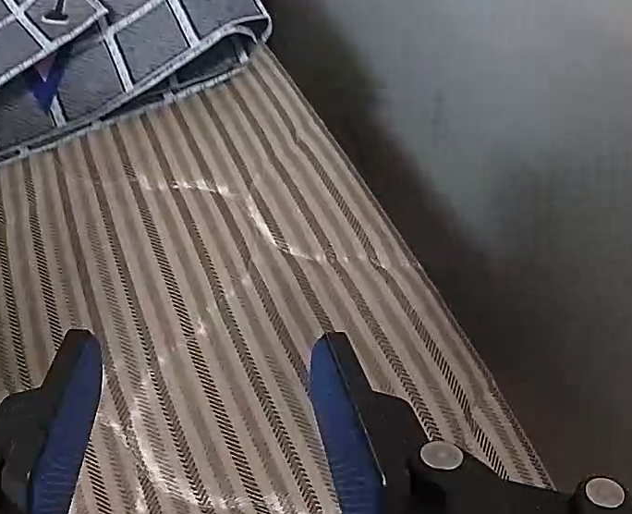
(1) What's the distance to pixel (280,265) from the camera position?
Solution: 226 millimeters
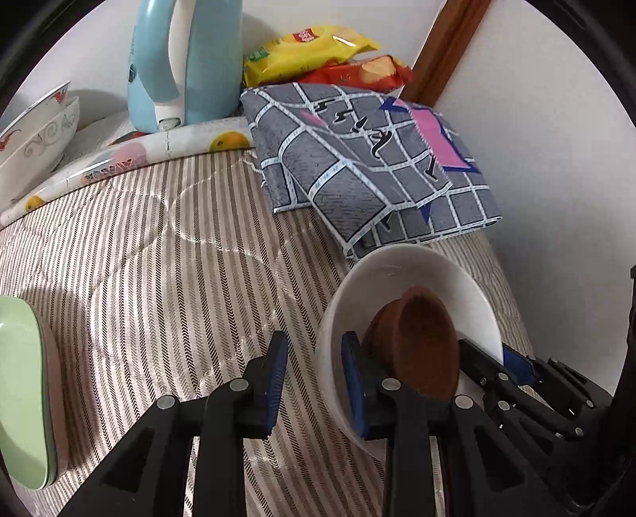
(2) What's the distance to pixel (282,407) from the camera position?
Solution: 132 millimeters
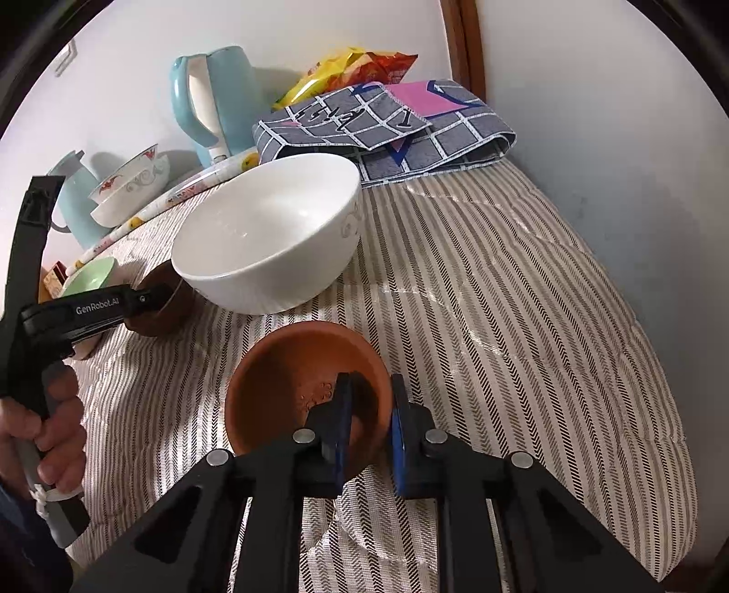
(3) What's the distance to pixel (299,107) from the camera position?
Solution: 274 millimeters
